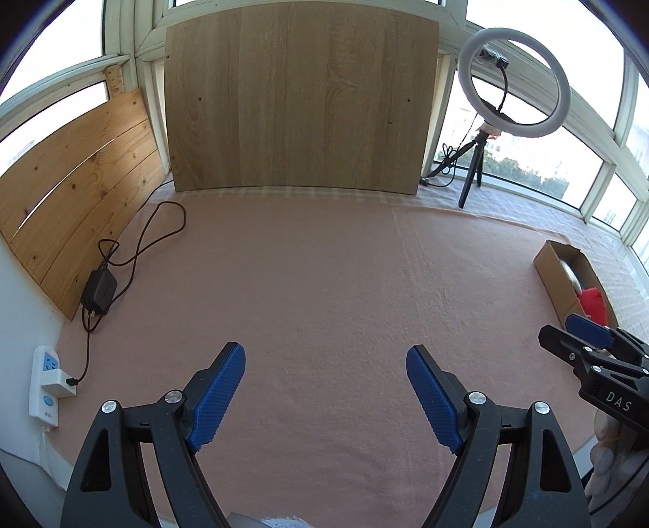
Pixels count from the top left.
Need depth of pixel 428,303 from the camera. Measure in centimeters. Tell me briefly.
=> Along the camera's viewing axis, pixel 428,303 is 35.1 centimeters out.
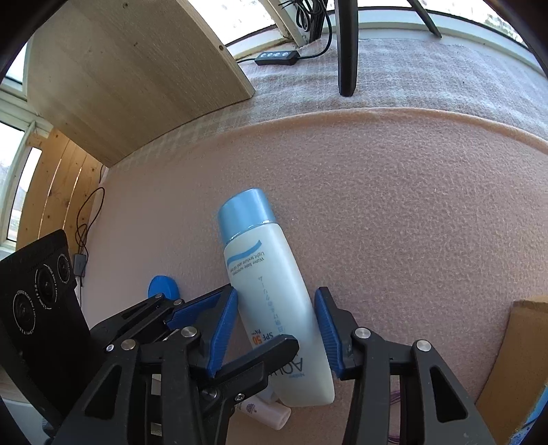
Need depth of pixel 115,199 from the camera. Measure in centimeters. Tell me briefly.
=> Along the camera's viewing axis, pixel 115,199 is 36.1 centimeters out.
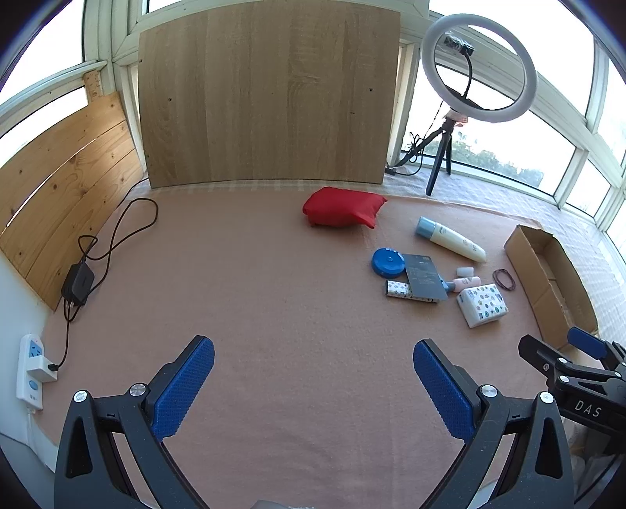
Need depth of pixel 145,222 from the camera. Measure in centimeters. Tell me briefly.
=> Along the camera's viewing axis, pixel 145,222 is 42.6 centimeters out.
